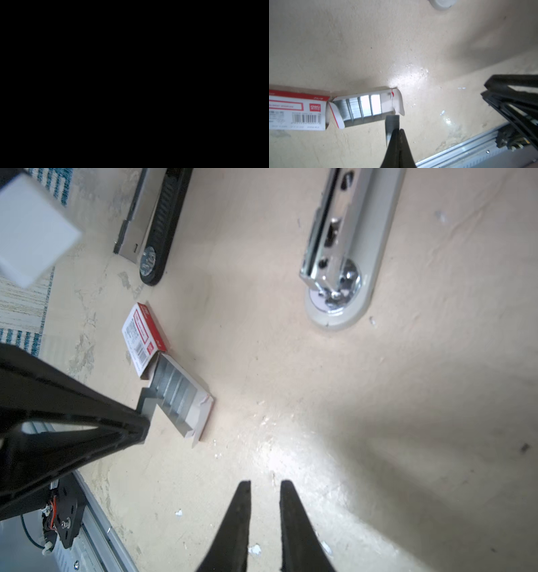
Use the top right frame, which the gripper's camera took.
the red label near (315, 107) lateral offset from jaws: Left by 9 centimeters
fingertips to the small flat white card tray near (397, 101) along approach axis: 5 centimeters
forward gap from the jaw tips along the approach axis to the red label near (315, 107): 2 centimeters
